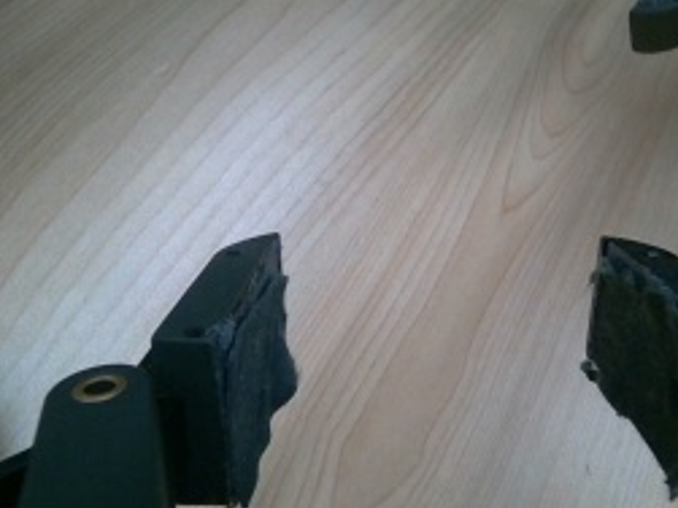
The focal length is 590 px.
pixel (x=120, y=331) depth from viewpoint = 16.7 centimetres.
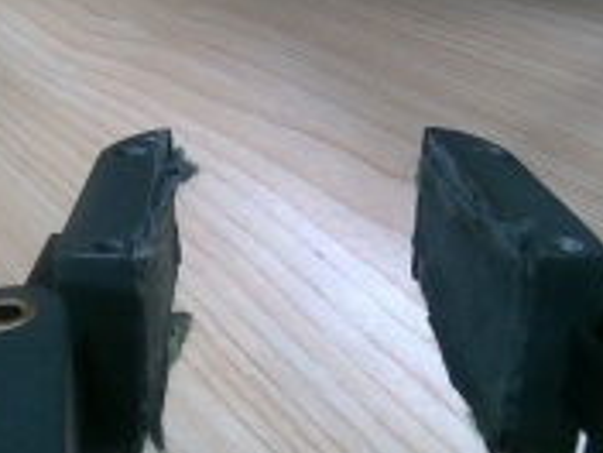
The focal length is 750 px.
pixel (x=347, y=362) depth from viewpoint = 20.1 centimetres.
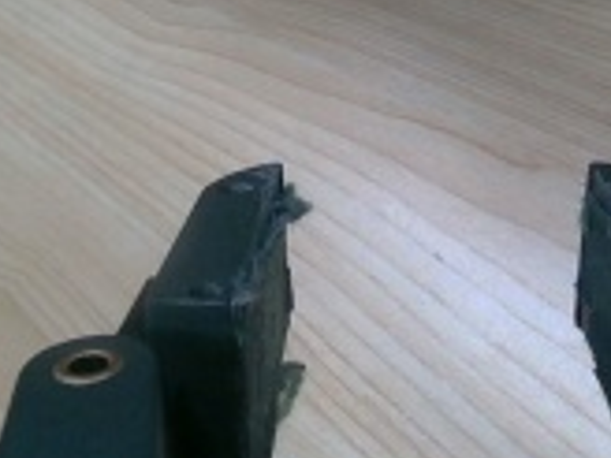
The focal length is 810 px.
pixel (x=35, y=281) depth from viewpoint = 26.6 centimetres.
